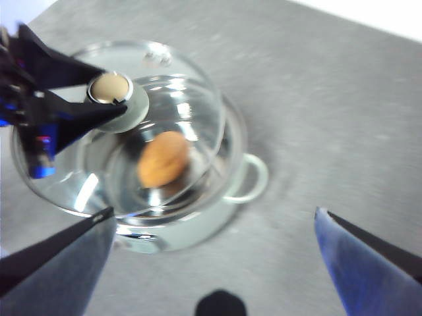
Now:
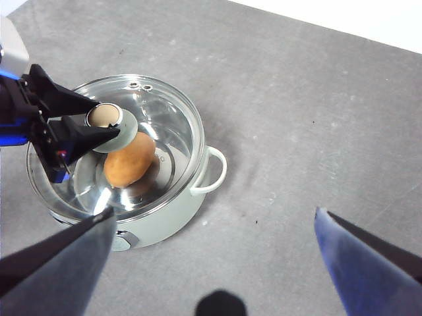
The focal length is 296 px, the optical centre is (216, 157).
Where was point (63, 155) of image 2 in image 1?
moved
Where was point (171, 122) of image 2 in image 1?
[208, 124]
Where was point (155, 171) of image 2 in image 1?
[188, 172]
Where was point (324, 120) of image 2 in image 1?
[372, 131]
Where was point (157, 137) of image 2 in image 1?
[193, 138]
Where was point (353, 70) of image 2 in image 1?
[408, 78]
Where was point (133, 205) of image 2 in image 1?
[163, 209]
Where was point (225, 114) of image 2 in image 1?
[264, 117]
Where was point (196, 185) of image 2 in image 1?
[231, 195]
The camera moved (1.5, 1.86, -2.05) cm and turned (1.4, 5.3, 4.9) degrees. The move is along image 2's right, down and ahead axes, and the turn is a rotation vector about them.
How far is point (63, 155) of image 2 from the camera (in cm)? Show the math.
Same point in image 1: it moved, so can't triangulate
Estimated depth ≈ 31.1 cm
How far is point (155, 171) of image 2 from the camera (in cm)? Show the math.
Same point in image 1: (188, 172)
Lens distortion: small
Corrected for the turn = (188, 172) rotated by (-1.4, -5.3, -4.9) degrees = (162, 183)
Parallax in y = 183 - 171 = 12 px
Pixels from centre = 183 - 157 = 26 px
Depth = (focal length * move down - pixels from centre * move ahead) / parallax = (296 * 1.86 - 26 * (-2.05)) / 12 = (550.56 - (-53.3)) / 12 = 603.86 / 12 = 50.3 cm
